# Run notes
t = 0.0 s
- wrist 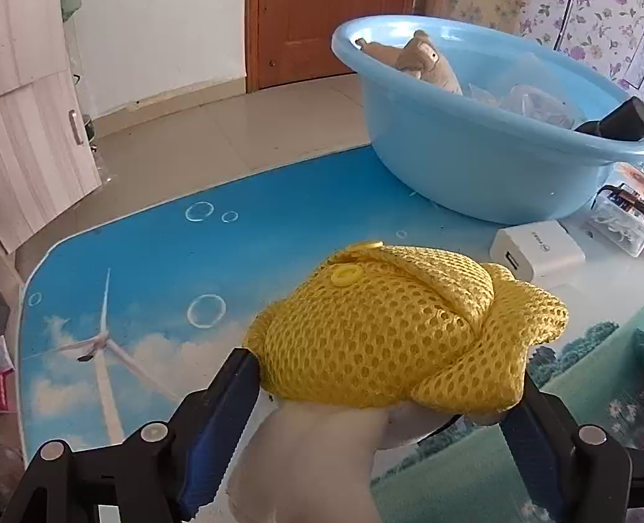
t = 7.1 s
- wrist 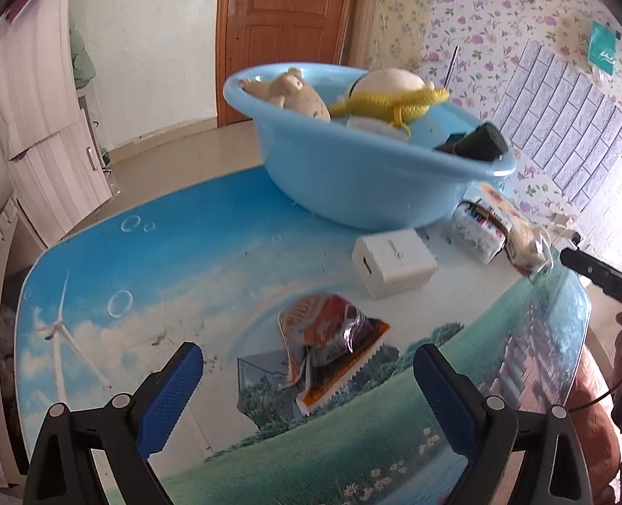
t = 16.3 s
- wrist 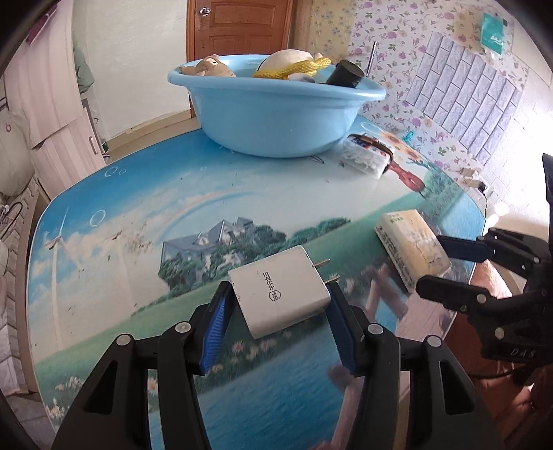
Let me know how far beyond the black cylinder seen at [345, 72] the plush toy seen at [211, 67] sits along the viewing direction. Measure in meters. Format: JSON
{"result_m": 0.03}
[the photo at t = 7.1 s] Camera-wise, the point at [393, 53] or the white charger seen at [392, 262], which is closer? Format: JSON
{"result": "white charger seen at [392, 262]"}
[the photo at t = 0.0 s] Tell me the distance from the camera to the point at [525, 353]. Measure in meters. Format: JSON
{"result_m": 0.08}
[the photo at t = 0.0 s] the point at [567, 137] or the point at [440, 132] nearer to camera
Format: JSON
{"result": "point at [567, 137]"}
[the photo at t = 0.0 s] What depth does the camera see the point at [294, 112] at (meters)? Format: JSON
{"result_m": 1.48}
